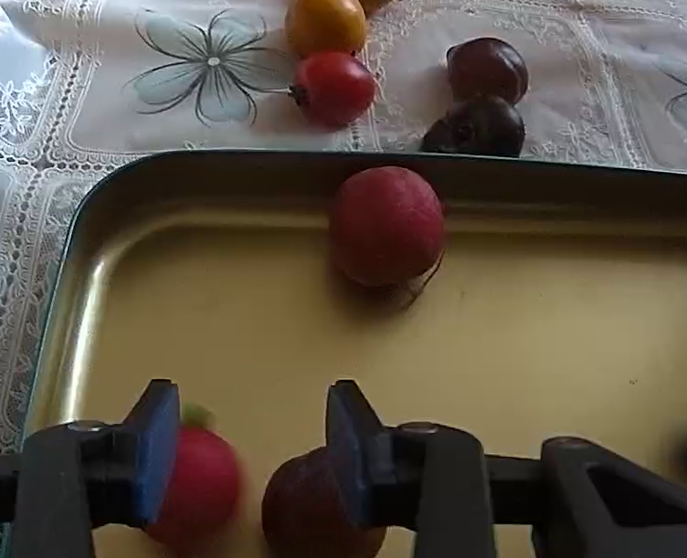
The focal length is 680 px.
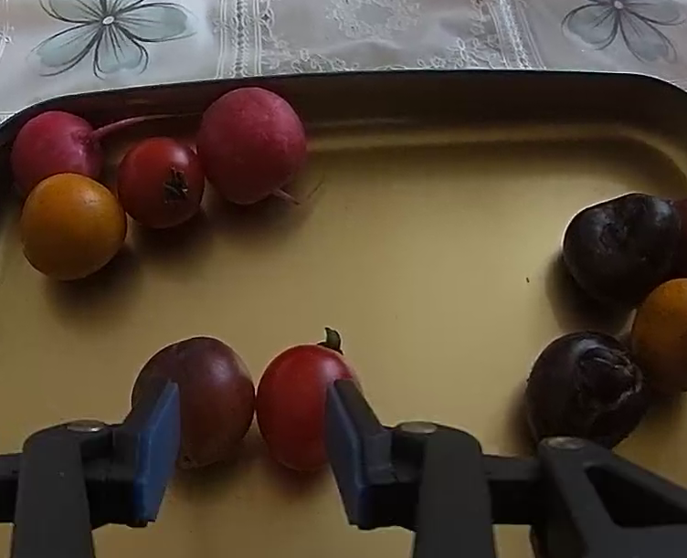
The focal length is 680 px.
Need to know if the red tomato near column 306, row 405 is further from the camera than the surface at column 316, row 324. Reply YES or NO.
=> NO
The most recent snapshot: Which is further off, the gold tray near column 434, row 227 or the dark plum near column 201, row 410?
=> the gold tray
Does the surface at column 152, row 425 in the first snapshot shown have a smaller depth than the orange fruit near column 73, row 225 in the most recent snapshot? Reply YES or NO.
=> YES
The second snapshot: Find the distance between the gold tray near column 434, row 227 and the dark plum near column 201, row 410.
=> ~11.7 centimetres
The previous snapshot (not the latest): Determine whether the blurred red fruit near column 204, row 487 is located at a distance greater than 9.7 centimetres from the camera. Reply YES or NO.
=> YES
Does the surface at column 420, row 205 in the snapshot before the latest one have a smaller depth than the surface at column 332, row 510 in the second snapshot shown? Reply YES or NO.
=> NO
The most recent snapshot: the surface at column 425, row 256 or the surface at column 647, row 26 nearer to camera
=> the surface at column 425, row 256
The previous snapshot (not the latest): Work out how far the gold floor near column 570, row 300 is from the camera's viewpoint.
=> ~26.2 centimetres
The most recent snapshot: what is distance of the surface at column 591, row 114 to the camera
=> ~28.1 centimetres
